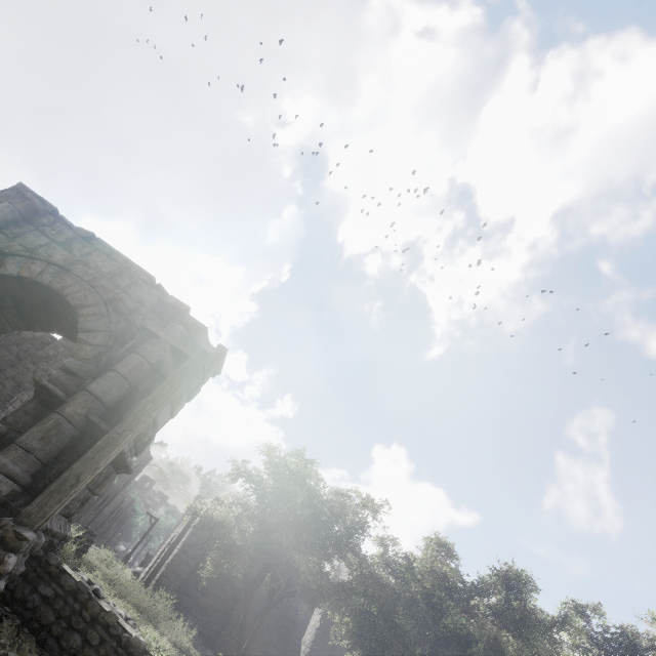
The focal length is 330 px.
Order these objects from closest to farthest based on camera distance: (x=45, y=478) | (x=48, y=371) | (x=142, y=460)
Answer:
(x=45, y=478), (x=48, y=371), (x=142, y=460)

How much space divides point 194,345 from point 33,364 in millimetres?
13477

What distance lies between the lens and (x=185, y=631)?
14586 millimetres

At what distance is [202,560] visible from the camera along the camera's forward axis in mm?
19703

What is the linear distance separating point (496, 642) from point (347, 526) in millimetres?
6280

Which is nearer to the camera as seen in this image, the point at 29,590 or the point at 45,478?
the point at 29,590

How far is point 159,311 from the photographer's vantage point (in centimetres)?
905

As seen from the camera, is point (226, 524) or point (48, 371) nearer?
point (226, 524)

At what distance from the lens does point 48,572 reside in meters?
5.70

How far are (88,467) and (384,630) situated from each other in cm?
1376

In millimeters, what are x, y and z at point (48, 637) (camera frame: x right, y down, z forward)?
(-4481, 4958, 5262)

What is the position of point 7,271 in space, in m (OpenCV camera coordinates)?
(-7.86, -1.40, 8.05)

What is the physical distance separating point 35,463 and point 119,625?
3228mm

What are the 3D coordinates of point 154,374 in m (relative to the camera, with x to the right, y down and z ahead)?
(-4.24, 1.14, 8.00)

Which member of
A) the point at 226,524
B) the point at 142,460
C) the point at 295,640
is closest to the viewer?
the point at 226,524

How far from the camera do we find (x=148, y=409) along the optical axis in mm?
5707

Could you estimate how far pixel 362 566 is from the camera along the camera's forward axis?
631 inches

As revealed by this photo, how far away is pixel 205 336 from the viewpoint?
30.4 feet

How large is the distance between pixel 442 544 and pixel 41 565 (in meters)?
12.9

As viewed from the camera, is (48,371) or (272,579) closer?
(272,579)

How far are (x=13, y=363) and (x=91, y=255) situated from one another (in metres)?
12.0

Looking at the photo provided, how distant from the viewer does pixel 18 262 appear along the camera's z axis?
815 cm

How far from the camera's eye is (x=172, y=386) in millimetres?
6078
